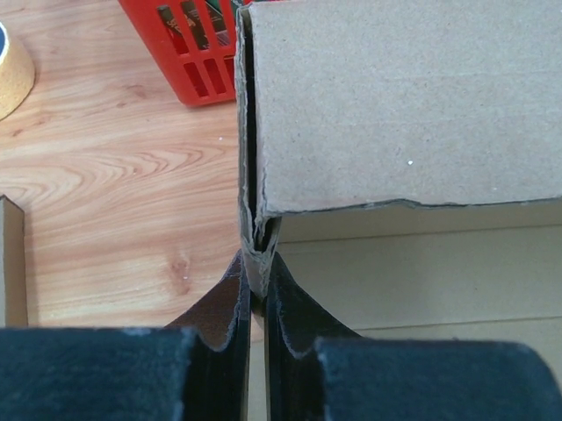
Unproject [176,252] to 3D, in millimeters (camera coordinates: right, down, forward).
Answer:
(-77, 30, 273)

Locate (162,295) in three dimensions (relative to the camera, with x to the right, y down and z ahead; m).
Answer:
(-0.083, 0.059, 0.260)

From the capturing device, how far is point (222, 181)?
11.69 inches

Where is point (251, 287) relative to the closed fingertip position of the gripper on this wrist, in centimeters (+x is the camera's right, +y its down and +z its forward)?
(0.1, 0.2, -4.6)

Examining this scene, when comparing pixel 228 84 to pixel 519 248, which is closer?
pixel 519 248

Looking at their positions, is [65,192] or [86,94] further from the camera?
[86,94]

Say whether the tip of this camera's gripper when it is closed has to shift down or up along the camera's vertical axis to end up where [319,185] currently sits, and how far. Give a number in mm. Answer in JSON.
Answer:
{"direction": "up", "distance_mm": 24}

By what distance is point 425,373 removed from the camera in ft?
0.104

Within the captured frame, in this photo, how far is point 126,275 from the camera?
10.49 inches

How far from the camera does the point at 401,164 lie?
8.2 centimetres

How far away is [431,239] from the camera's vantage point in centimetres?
25.8

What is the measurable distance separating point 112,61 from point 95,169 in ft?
0.404

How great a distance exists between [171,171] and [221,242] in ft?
0.251

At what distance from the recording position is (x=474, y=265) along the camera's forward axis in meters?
0.251

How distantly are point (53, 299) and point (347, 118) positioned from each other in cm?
26.3

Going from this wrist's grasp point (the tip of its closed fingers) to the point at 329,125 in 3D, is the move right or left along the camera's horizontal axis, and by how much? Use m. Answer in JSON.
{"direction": "right", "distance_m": 0.020}

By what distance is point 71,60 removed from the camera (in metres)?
0.364

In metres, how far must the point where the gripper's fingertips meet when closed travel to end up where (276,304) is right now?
0.058

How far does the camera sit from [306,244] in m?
0.257

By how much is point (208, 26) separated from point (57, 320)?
22.5cm

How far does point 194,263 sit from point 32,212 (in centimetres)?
14.3

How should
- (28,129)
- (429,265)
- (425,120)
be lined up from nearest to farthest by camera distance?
(425,120) → (429,265) → (28,129)

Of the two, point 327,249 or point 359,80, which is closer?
point 359,80

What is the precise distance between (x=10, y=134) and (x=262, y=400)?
0.312 meters

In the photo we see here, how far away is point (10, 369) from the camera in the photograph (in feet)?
0.098

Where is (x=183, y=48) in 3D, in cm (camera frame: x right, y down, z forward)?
(-6.8, -11.2, 26.0)

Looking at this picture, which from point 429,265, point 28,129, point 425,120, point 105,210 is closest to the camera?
point 425,120
